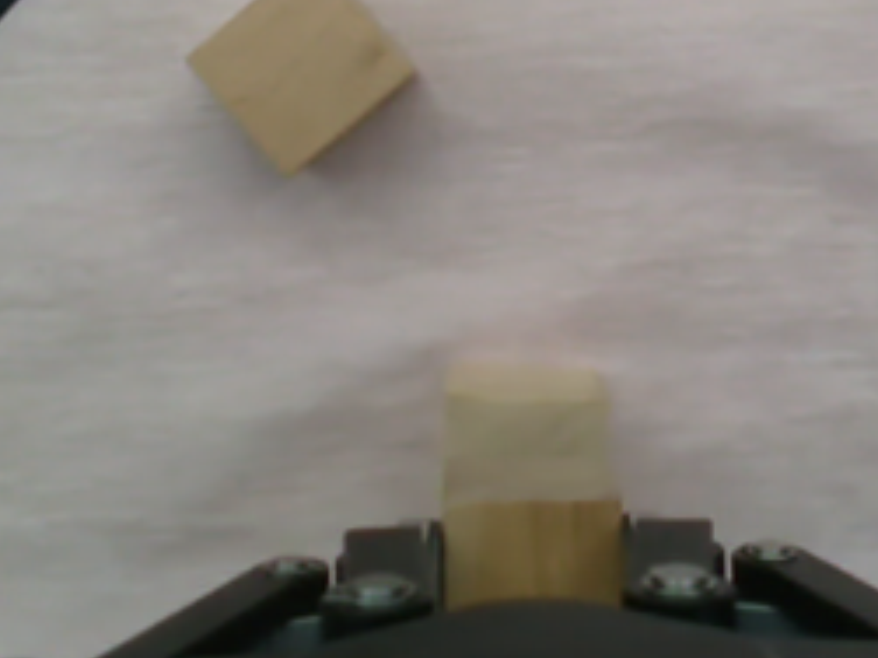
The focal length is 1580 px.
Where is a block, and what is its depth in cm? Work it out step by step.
Location: (302, 64)
Endpoints: (238, 119), (367, 11)
Size in pixels = sqrt((367 - 238)**2 + (119 - 11)**2) = 168 px
Actual size ~ 3.0 cm
Distance = focal length * actual size / size in pixels = 1580 * 3.0 / 168 = 28.2 cm
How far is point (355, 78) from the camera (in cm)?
28.8
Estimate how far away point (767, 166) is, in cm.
31.8
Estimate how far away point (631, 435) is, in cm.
31.7
